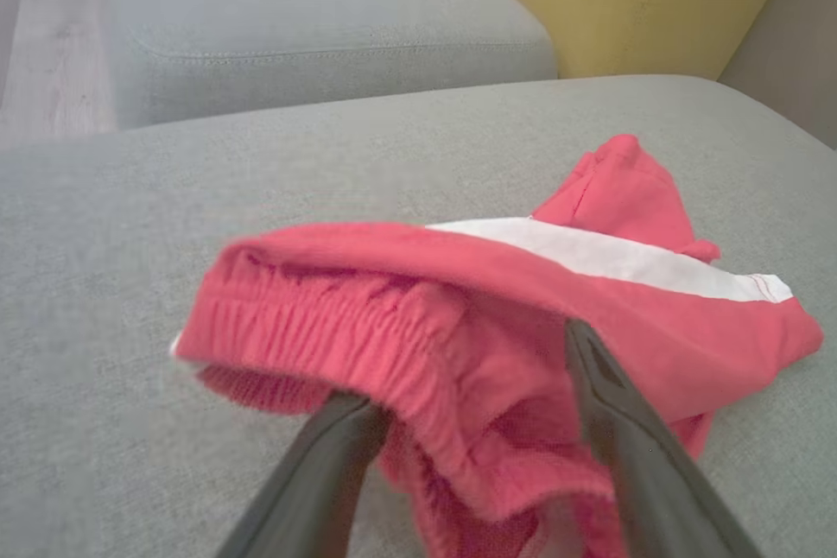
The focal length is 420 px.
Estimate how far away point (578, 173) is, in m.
0.277
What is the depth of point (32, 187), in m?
0.214
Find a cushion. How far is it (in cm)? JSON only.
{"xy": [232, 40], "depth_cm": 42.0}
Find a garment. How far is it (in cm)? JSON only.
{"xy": [408, 314], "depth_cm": 9.6}
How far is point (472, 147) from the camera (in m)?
0.303
